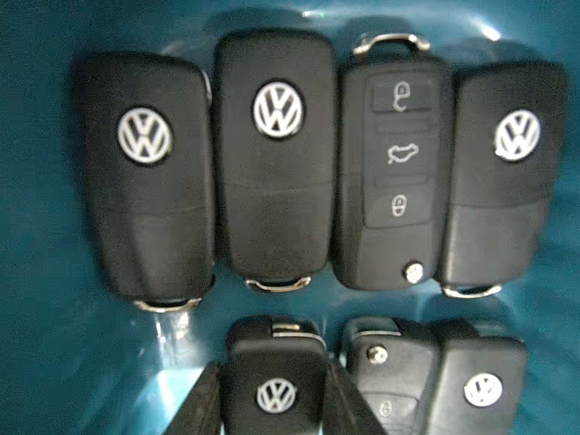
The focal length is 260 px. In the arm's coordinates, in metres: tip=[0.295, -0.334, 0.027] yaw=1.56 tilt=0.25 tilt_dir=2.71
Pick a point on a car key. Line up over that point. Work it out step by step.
Car key: at (276, 428)
Where the gripper would land: (267, 376)
Error right in the picture ≈ 0.002 m
Error up in the picture ≈ -0.008 m
Picture right, in the arm's axes = (cos(yaw), sin(yaw)) = (cos(1.56), sin(1.56)) = (0.011, 1.000)
Picture up, in the arm's axes = (-sin(yaw), cos(yaw)) = (-1.000, 0.011)
Move = error right · picture right + error up · picture up = 0.002 · (0.011, 1.000) + (-0.008) · (-1.000, 0.011) = (0.008, 0.002) m
New position = tip + move = (0.295, -0.334) + (0.008, 0.002) = (0.303, -0.332) m
Distance to move = √(0.008² + 0.002²) = 0.008 m
Already lined up (within 0.02 m)? 0.008 < 0.02, so yes
